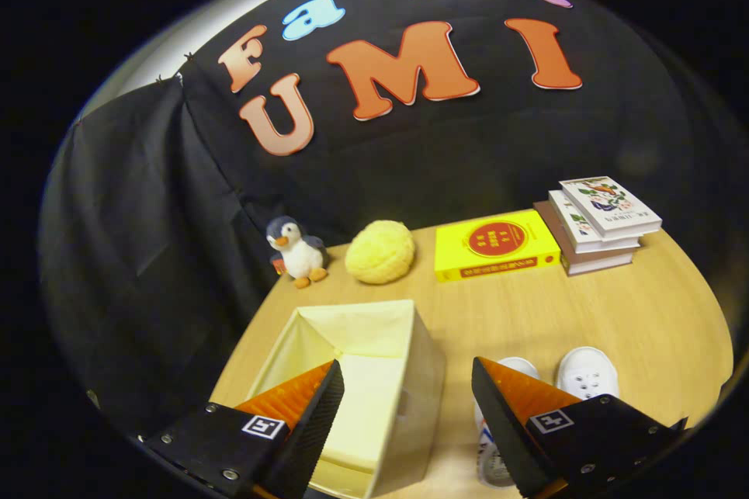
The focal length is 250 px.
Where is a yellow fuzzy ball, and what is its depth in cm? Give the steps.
Position in the image: (380, 251)
Opposite edges: (348, 246), (415, 259)
Span in the image = √((415 − 348)² + (259 − 246)²) = 68 px
Actual span ≈ 15.4 cm
Depth = focal length × actual span ÷ span in the image = 250 × 15.4 ÷ 68 = 56.6 cm
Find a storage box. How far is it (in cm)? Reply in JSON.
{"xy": [365, 393], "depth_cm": 35.3}
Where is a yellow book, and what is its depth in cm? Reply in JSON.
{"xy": [495, 244], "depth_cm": 53.2}
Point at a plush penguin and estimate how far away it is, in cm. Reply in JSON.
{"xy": [296, 251], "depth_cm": 67.1}
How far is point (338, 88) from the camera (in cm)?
58.0
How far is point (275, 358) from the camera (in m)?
0.294
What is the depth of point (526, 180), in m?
0.684
